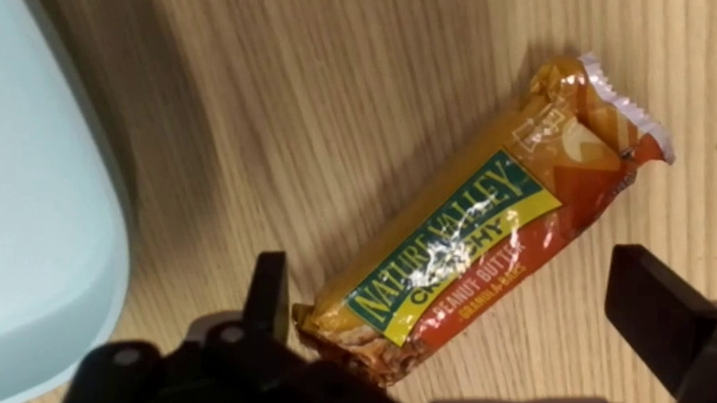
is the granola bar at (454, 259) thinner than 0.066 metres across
yep
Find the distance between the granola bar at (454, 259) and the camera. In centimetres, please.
About 17.6 centimetres from the camera.
